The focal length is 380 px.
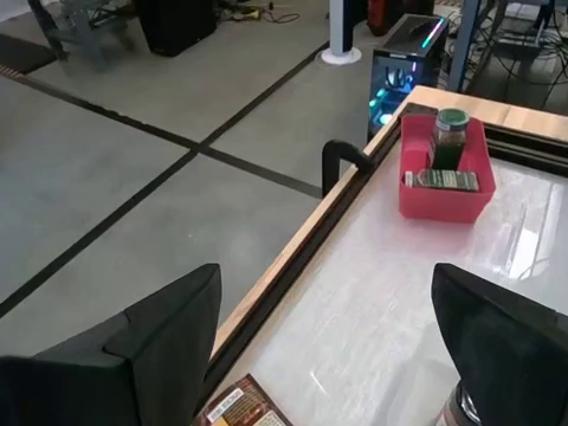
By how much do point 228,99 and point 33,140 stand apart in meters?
1.25

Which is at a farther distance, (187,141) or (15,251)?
(187,141)

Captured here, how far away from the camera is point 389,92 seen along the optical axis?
1.82m

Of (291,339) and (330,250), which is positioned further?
(330,250)

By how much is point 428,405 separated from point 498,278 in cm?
19.5

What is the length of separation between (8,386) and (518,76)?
249.6 cm

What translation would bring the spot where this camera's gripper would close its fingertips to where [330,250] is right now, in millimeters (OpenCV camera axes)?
(53, 33, 432)

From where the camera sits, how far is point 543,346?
6.3 centimetres

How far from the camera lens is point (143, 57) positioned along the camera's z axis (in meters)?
3.17

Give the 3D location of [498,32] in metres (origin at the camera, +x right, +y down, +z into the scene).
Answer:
(1.231, -1.034, 2.144)

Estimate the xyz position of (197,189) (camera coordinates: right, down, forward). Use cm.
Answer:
(-44.3, -11.8, 197.7)

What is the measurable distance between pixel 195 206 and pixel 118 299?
1.841ft

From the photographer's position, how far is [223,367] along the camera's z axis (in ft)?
1.41

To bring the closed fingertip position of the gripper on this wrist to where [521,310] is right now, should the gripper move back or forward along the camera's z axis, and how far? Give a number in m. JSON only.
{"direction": "back", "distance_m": 0.036}

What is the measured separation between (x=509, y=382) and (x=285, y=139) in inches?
86.05

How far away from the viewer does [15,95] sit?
9.548 feet

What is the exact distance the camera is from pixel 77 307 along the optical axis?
61.11 inches

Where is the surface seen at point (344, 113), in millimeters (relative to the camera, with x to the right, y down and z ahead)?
(374, -610, 2334)

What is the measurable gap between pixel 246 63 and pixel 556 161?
265.0 cm

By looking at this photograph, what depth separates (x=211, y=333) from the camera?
0.319 ft

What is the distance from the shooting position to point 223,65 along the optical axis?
2931 mm

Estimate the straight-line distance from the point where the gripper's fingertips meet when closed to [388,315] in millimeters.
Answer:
386

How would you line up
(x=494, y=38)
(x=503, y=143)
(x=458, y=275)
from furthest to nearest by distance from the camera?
(x=494, y=38), (x=503, y=143), (x=458, y=275)

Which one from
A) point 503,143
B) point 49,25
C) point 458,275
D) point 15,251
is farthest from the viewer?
point 49,25

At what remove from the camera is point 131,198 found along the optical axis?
1.98m

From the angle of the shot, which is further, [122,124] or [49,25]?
[49,25]

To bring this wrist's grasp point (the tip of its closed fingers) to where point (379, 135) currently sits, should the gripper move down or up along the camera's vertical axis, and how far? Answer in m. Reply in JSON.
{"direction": "up", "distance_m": 0.164}
